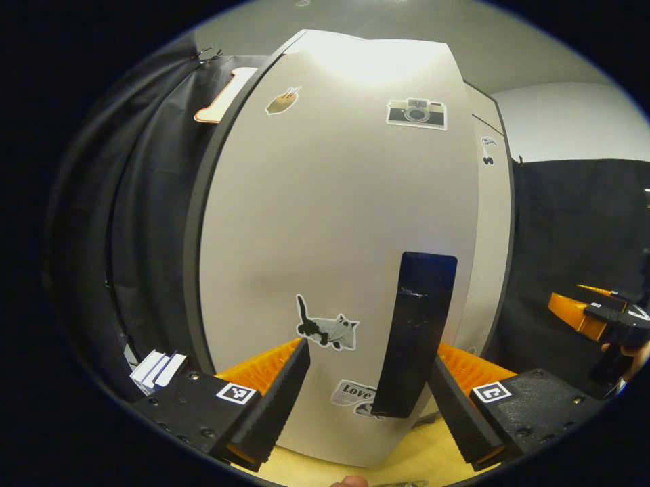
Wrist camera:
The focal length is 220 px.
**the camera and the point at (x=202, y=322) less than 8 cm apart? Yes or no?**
No

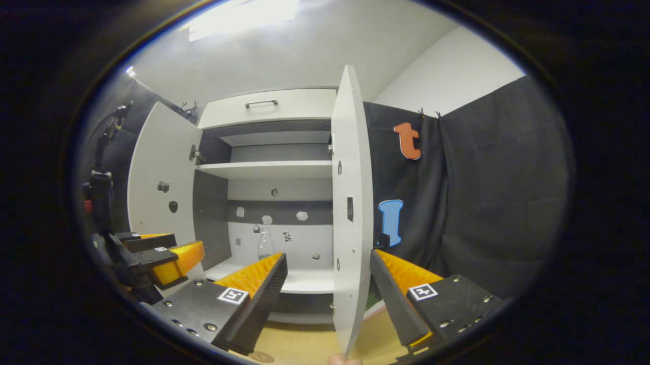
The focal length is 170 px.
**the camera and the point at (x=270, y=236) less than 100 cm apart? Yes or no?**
Yes

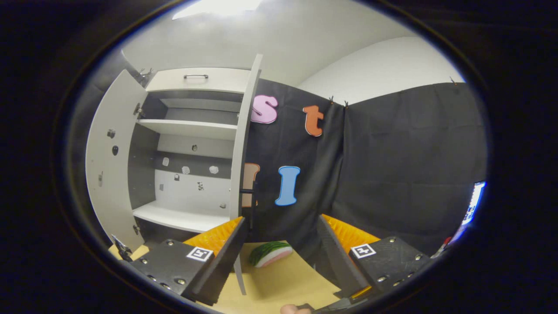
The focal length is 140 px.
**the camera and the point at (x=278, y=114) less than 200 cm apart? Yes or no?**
Yes

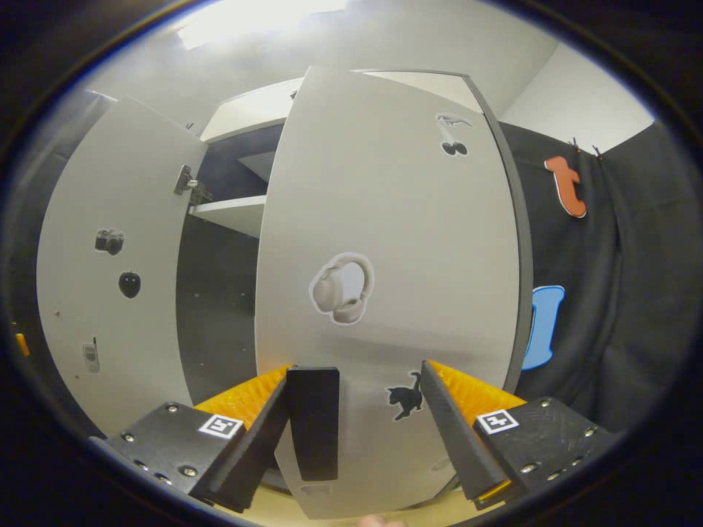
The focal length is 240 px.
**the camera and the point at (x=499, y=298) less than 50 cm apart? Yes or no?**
Yes

